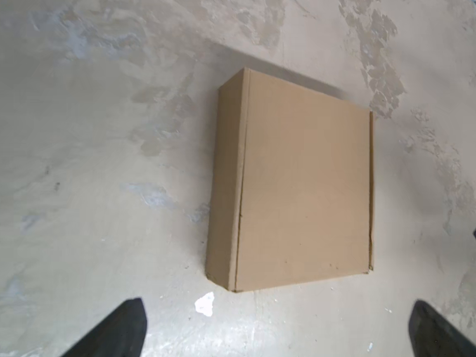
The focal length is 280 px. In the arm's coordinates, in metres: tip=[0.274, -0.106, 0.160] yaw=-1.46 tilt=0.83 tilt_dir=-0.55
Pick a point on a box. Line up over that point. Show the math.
Box: pixel (292, 189)
Where the gripper would land: (164, 255)
Offset right in the picture ~ 0.084 m
Offset up in the picture ~ 0.047 m
Picture right, in the arm's axes = (cos(yaw), sin(yaw)) = (cos(-1.46), sin(-1.46)) = (0.111, -0.994)
Picture up, in the arm's axes = (-sin(yaw), cos(yaw)) = (0.994, 0.111)
Move = offset right * picture right + offset up * picture up = 0.084 * (0.111, -0.994) + 0.047 * (0.994, 0.111) = (0.056, -0.078) m
Target = tip + move = (0.274, -0.106) + (0.056, -0.078) = (0.330, -0.184) m
Distance to move = sqrt(0.056**2 + (-0.078)**2) = 0.096 m
Lined up to begin with (within 0.02 m)? 0.096 >= 0.02, so no
